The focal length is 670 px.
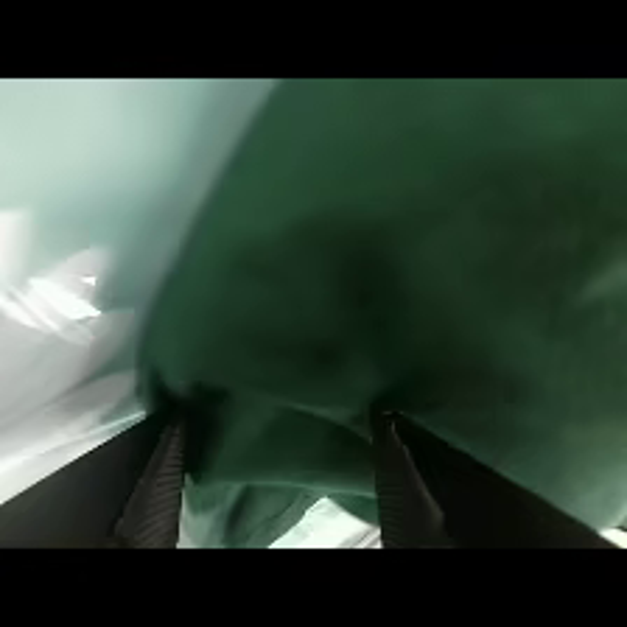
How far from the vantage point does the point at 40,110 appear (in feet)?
0.371

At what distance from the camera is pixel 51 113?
0.115m

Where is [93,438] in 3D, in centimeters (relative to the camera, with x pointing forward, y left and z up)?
(16.6, 4.9, -2.8)

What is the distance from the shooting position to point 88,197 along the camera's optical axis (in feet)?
0.424

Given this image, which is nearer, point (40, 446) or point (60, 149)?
point (60, 149)

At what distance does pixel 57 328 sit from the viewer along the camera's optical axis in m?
0.140

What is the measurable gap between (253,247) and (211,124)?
2.8cm

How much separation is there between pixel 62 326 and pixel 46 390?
0.053ft

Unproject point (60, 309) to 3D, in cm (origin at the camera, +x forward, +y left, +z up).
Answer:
(13.8, 4.7, 0.3)

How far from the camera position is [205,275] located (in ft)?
0.508

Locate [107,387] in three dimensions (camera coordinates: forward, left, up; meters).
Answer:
(0.161, 0.044, -0.015)

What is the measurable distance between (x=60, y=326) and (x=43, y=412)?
22 mm

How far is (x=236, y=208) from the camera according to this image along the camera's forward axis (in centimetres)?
15.3

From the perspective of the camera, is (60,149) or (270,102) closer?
(60,149)

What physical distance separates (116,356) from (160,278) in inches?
0.84

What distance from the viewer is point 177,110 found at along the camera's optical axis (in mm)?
136

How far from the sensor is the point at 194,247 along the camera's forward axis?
156mm

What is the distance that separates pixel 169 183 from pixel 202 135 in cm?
1.3

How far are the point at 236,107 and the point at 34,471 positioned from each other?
0.095 m

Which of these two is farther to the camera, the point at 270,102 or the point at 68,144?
the point at 270,102

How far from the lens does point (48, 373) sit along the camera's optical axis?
5.68 inches
